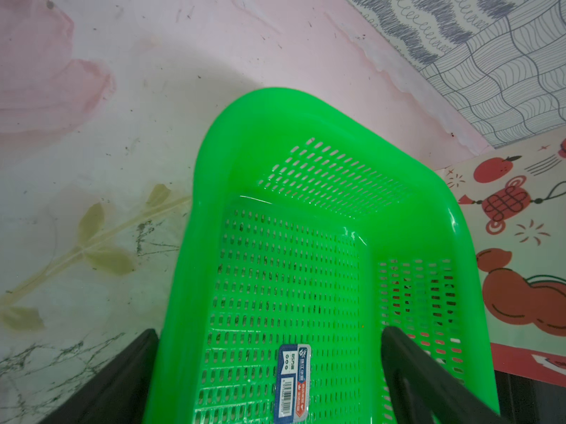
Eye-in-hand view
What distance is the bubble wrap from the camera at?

Not in view

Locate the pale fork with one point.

Pale fork not found

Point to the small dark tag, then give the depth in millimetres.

(292, 382), 197 millimeters

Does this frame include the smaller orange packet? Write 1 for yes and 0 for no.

0

